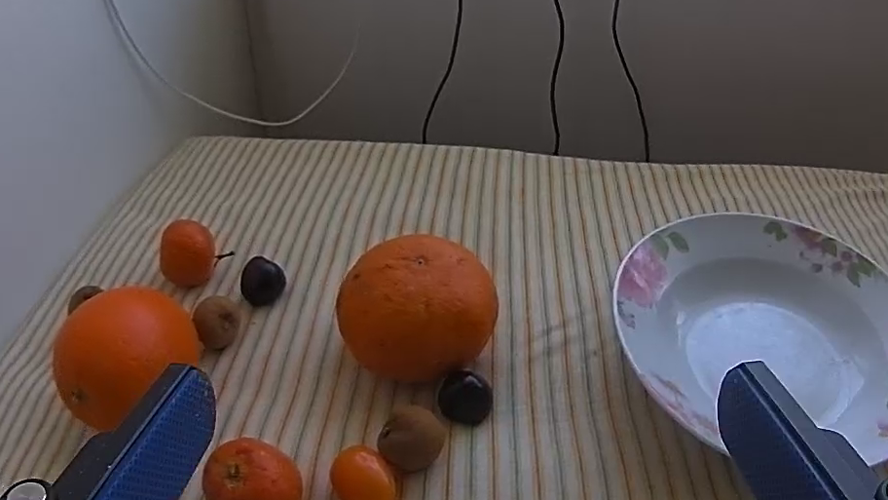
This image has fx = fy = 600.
the kiwi seen at 411,440 to the orange seen at 417,308 dist (millimetres): 56
the orange seen at 417,308 width (millimetres): 71
